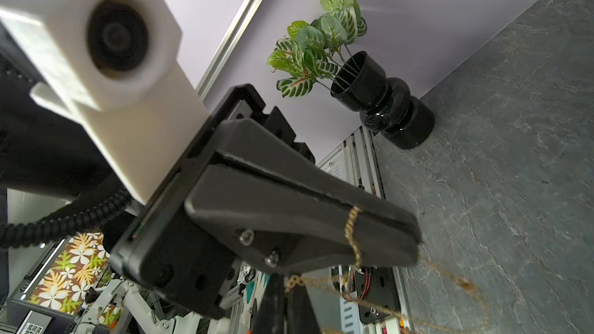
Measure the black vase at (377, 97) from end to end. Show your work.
Real span ≈ 19.3 cm
Edges: (343, 66), (424, 140)
Span in pixels = √((424 − 343)² + (140 − 66)²) = 110 px
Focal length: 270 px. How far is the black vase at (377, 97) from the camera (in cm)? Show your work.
Depth = focal length × real span / span in pixels = 270 × 19.3 / 110 = 47.4 cm
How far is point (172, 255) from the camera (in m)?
0.101
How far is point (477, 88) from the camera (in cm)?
44.9
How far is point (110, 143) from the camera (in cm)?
9.1
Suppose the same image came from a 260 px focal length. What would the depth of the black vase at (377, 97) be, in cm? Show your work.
Depth = focal length × real span / span in pixels = 260 × 19.3 / 110 = 45.6 cm
